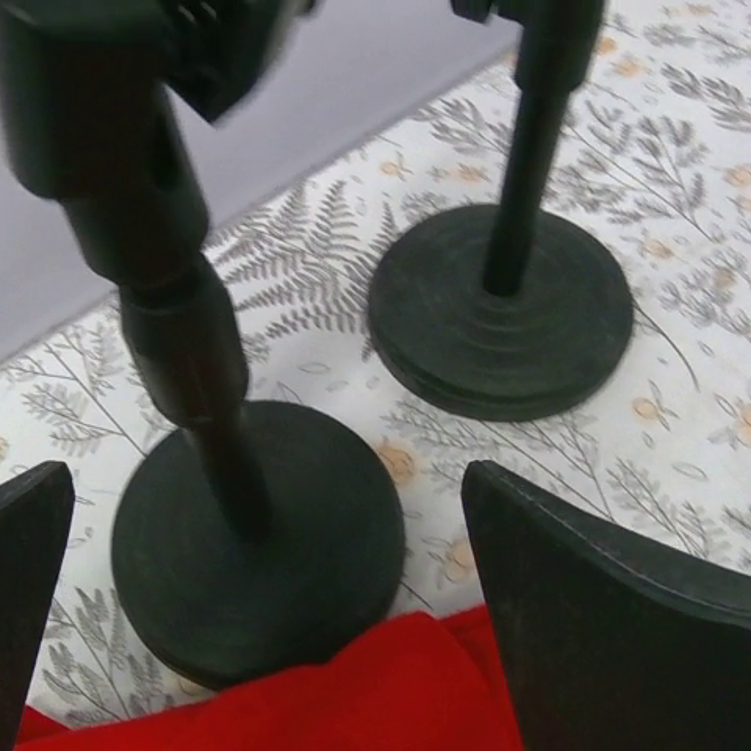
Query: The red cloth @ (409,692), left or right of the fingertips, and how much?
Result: right by 3.8 centimeters
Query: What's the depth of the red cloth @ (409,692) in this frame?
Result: 18.9 centimeters
